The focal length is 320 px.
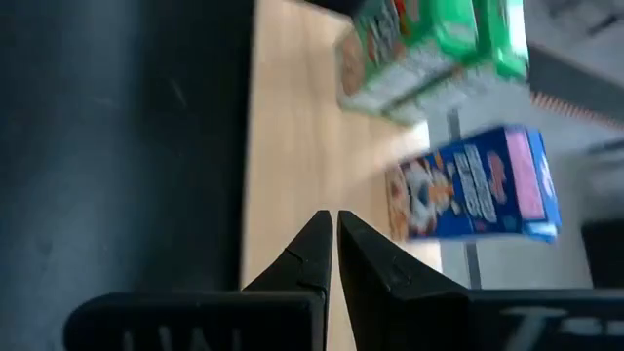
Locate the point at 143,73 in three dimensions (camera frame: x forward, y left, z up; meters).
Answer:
(0.275, 0.145, 0.087)

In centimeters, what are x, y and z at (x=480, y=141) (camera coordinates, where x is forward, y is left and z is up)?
(21.9, -11.8, 2.2)

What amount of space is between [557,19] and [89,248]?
10.828ft

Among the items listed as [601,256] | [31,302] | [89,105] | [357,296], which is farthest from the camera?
[601,256]

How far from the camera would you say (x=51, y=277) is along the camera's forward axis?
21.7cm

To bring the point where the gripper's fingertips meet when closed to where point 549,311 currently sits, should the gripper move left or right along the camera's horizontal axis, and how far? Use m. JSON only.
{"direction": "right", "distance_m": 0.016}

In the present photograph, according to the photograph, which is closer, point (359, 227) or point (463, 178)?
point (359, 227)

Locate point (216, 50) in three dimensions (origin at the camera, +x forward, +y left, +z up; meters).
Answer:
(0.311, 0.092, 0.121)

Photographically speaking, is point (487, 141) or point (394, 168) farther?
point (394, 168)

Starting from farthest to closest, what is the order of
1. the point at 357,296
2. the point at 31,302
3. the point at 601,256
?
1. the point at 601,256
2. the point at 31,302
3. the point at 357,296

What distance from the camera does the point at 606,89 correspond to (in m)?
2.525

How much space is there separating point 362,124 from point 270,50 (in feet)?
0.358

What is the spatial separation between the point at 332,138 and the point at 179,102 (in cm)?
14.1

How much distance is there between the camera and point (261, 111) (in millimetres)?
268

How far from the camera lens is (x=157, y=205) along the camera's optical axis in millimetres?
256

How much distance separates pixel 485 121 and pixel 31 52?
197.0 cm

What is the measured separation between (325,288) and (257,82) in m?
0.238

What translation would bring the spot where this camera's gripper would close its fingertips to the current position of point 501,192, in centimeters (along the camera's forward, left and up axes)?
(9.3, -11.2, 0.6)

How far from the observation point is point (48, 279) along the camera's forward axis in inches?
8.52

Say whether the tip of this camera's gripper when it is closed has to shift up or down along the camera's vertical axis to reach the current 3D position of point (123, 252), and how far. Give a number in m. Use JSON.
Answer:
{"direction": "down", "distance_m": 0.041}

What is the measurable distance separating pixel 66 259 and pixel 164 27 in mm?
212

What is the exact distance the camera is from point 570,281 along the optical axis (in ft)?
5.816

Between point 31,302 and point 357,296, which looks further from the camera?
point 31,302

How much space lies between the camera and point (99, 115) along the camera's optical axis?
0.253m

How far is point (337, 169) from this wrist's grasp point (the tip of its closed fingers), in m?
0.178

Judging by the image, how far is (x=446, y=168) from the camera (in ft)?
0.796

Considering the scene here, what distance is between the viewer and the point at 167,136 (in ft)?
0.892
